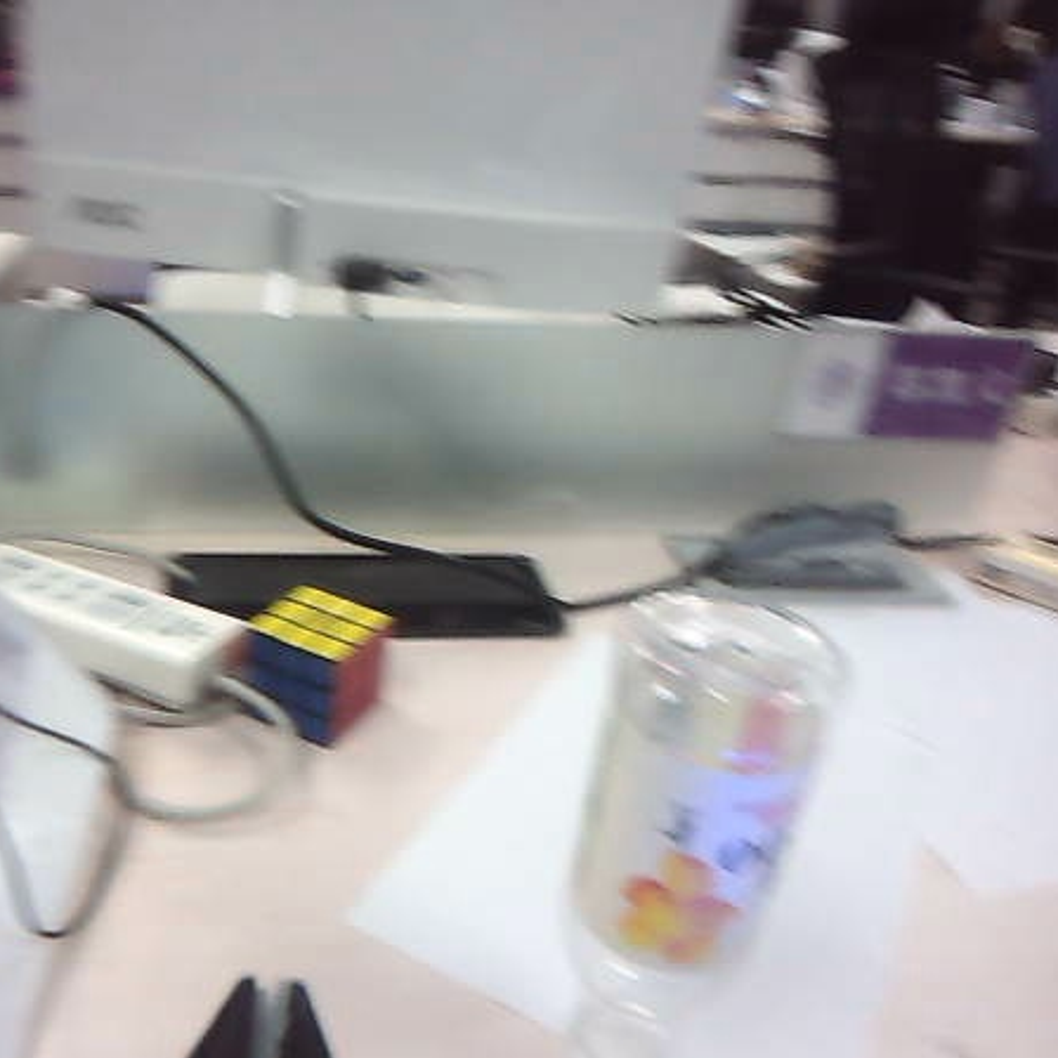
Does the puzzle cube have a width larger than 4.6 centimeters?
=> Yep.
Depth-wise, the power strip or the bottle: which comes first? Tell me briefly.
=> The bottle is closest.
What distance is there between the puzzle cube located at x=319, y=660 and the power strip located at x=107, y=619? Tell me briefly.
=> Just about 12.8 centimeters.
